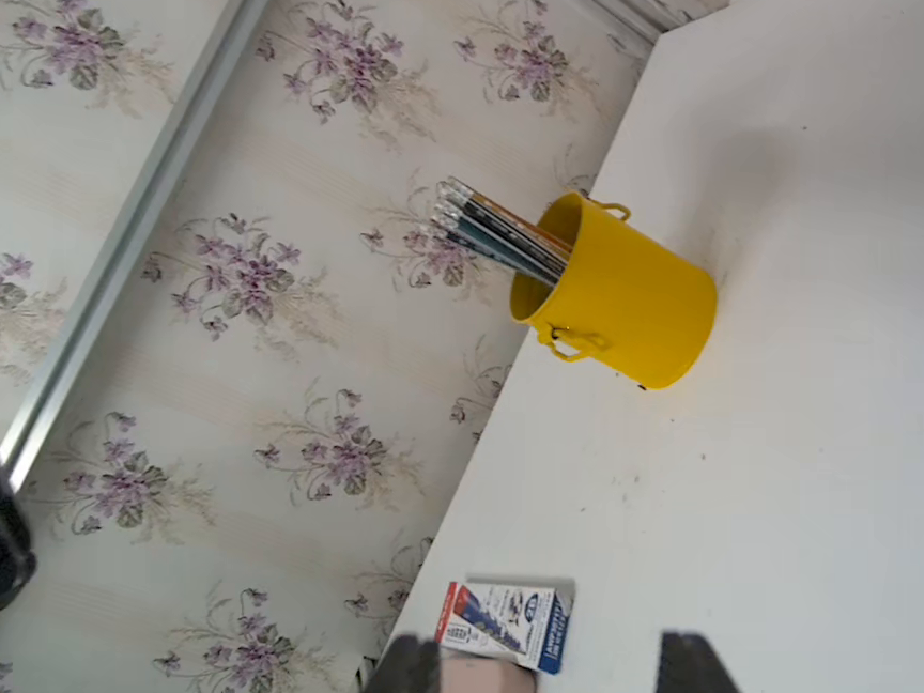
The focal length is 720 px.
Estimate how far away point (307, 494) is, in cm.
75.8
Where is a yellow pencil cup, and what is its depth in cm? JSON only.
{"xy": [629, 308], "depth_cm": 47.4}
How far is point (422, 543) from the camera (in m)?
0.803
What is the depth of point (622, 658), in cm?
43.0
